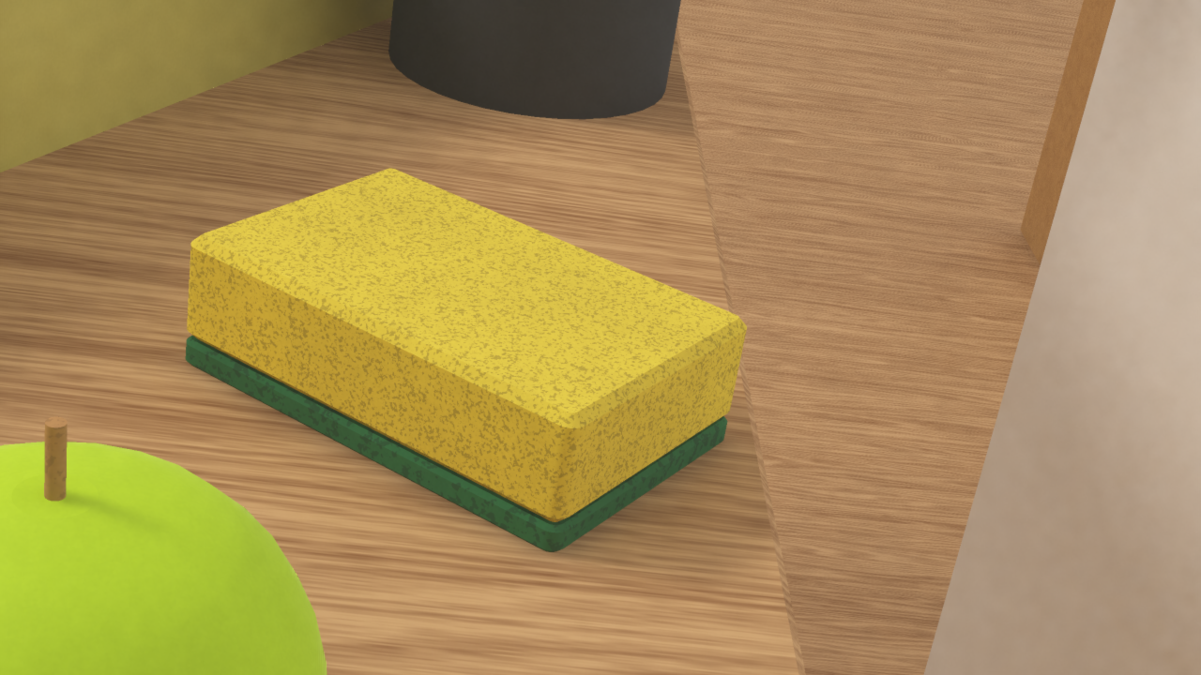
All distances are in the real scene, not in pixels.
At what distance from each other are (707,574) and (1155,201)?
32.35 inches

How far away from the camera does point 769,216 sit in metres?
2.429

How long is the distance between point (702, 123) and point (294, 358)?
2386mm

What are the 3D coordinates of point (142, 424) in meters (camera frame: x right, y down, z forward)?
(-0.089, 0.017, 0.354)

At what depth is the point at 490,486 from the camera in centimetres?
33.7

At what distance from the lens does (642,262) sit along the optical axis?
455mm

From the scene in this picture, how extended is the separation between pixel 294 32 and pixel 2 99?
0.411 ft

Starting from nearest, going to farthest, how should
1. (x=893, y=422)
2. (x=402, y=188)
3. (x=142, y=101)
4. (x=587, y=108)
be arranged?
1. (x=402, y=188)
2. (x=142, y=101)
3. (x=587, y=108)
4. (x=893, y=422)

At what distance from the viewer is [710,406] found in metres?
0.367

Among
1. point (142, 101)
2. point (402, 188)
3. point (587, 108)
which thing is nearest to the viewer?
point (402, 188)

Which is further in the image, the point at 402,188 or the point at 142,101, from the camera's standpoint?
the point at 142,101

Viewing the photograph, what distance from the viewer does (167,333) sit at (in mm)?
387

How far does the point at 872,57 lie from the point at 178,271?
2812 millimetres

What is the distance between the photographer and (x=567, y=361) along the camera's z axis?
340 millimetres

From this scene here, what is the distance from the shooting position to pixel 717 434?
375 mm

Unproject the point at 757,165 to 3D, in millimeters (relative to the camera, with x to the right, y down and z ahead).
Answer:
(224, -245, 2590)

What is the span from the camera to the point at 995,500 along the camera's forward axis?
1.319 m

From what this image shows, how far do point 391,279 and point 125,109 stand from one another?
15.9 centimetres

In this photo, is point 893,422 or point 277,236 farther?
point 893,422

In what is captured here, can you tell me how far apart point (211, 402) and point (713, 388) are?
0.330ft

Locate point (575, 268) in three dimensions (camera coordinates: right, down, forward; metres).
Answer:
(-0.005, -0.014, 0.377)

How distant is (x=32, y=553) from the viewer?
0.682ft
